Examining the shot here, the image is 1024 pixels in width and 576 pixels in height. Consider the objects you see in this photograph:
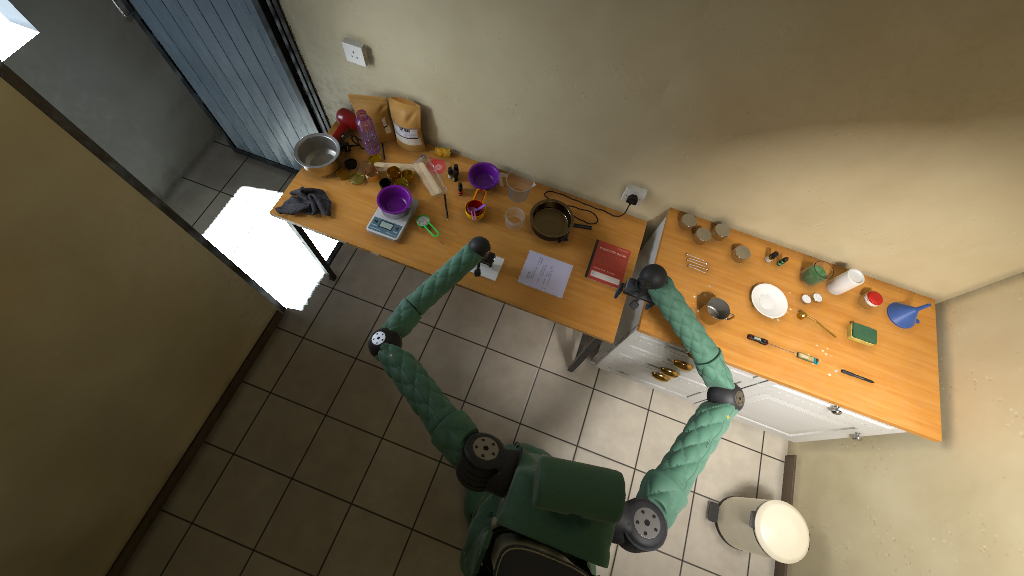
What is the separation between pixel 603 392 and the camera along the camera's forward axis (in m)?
2.46

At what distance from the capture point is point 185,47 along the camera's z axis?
2.10 meters

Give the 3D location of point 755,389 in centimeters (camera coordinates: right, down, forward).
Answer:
(105.0, 43.7, 185.0)

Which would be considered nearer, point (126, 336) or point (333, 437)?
point (126, 336)

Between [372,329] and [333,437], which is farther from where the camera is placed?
[372,329]

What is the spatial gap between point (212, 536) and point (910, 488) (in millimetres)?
3018

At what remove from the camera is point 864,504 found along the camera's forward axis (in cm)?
183.0

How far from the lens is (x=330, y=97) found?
6.821ft

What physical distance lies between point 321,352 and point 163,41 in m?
1.73

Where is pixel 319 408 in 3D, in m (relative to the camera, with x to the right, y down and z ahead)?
(-1.032, 0.646, 2.302)

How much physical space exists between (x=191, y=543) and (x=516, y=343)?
1.84m

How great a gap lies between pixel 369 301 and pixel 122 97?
5.463 ft

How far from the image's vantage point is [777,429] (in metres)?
2.22

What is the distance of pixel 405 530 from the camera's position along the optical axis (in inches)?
83.12

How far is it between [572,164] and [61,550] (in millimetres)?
2515

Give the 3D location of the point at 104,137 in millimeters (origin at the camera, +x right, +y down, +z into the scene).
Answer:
(-2156, -796, 2271)

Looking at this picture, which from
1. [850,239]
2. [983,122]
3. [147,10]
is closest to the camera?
[983,122]

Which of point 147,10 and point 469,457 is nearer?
point 469,457

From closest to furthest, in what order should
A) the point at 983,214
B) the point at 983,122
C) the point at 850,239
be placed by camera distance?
1. the point at 983,122
2. the point at 983,214
3. the point at 850,239

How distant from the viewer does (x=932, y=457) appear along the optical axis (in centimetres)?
162.6

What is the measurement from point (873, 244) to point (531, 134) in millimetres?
1426

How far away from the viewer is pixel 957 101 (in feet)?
3.80

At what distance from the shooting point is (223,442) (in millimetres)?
2200
